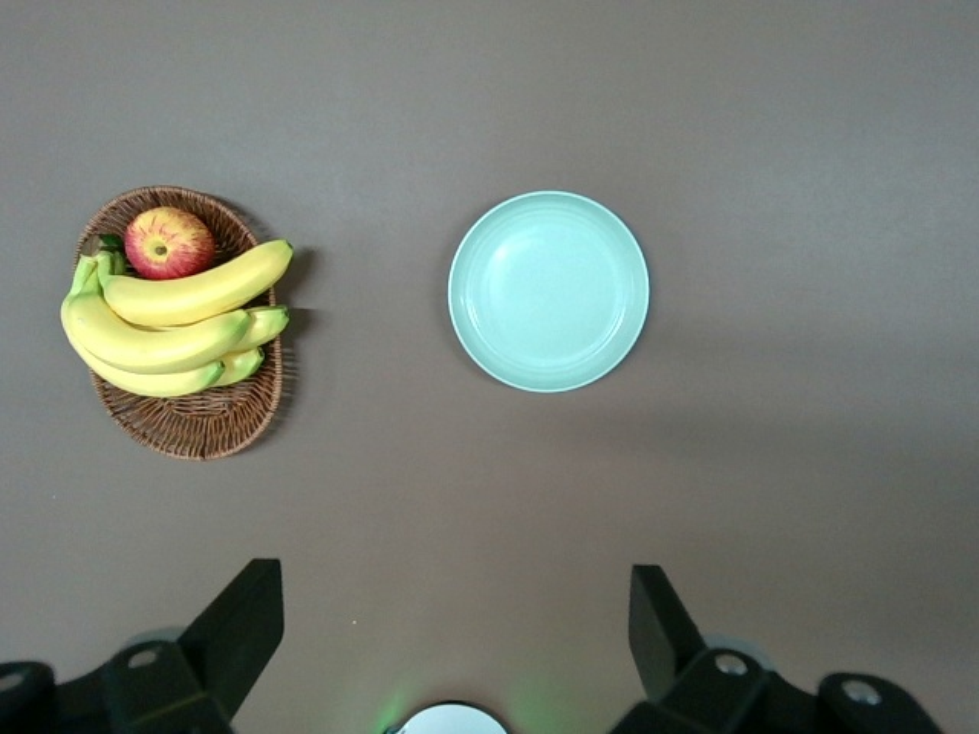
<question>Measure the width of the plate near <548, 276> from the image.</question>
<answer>20.1 cm</answer>
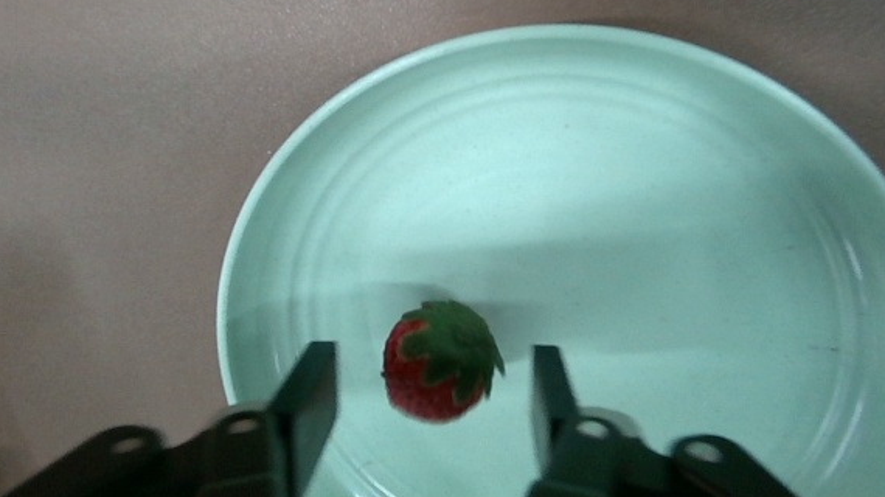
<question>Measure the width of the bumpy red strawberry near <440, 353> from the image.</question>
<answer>3.5 cm</answer>
